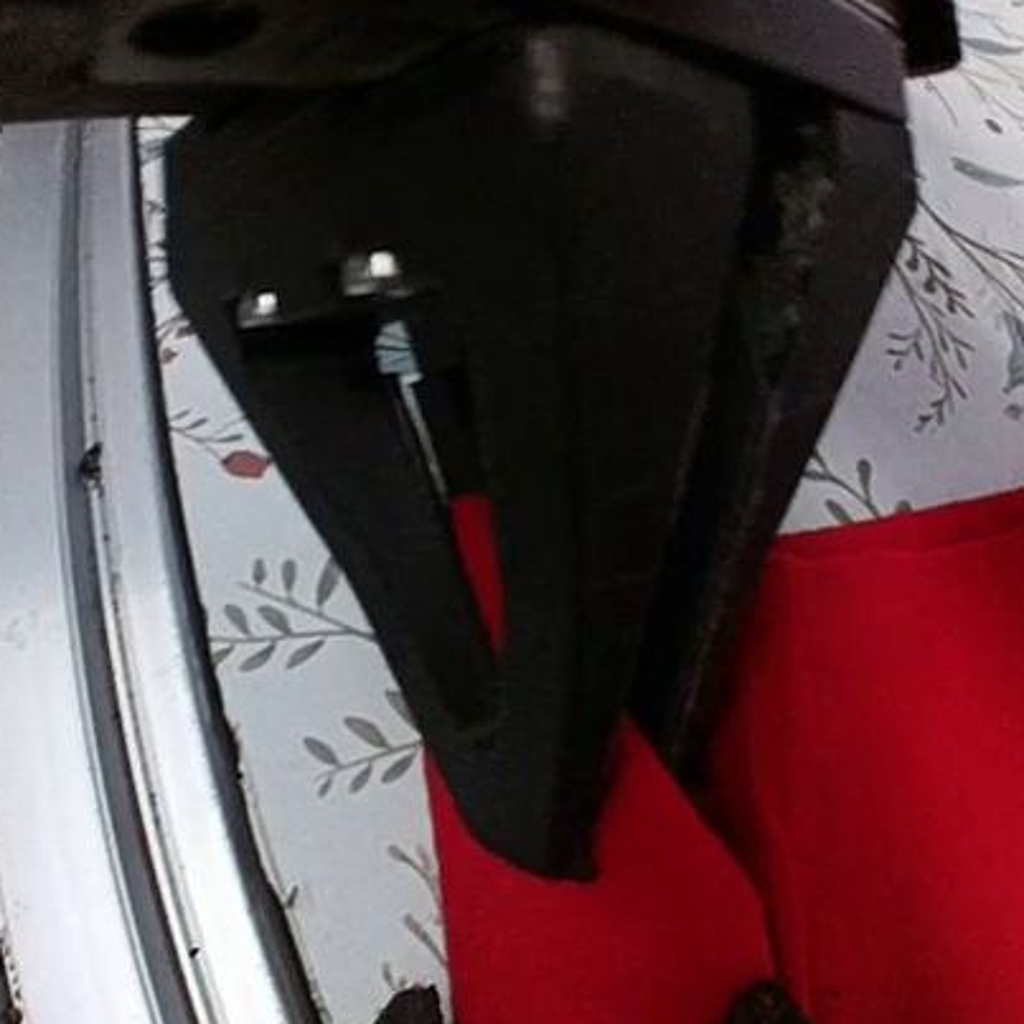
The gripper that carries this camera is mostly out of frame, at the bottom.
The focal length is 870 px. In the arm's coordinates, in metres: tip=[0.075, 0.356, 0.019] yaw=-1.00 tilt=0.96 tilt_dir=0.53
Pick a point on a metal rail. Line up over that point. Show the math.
Metal rail: pixel (41, 611)
Spot straight below the gripper: (587, 1021)
Gap right in the picture ≈ -0.088 m
Gap up in the picture ≈ 0.058 m
Picture right, in the arm's axes = (cos(yaw), sin(yaw)) = (cos(-1.00), sin(-1.00)) = (0.540, -0.841)
Picture up, in the arm's axes = (-sin(yaw), cos(yaw)) = (0.841, 0.540)
Move = gap right × picture right + gap up × picture up = -0.088 × (0.540, -0.841) + 0.058 × (0.841, 0.540) = (0.001, 0.105) m
Target = tip + move = (0.075, 0.356) + (0.001, 0.105) = (0.076, 0.461) m
Distance to move = √(0.001² + 0.105²) = 0.105 m
Lined up before moving (within 0.02 m)? 0.105 ≥ 0.02, so no
